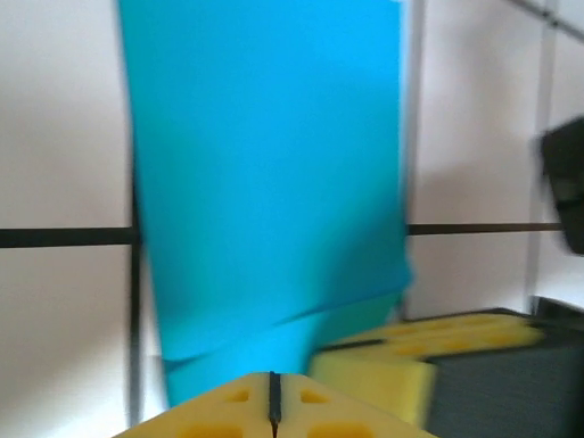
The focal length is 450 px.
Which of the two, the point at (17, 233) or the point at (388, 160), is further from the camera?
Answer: point at (388, 160)
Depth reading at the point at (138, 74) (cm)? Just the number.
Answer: 10.3
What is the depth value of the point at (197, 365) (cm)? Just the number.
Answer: 11.7
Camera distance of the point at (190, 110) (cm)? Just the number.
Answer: 11.2
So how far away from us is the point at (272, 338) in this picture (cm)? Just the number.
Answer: 13.1
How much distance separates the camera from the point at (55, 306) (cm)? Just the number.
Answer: 9.5
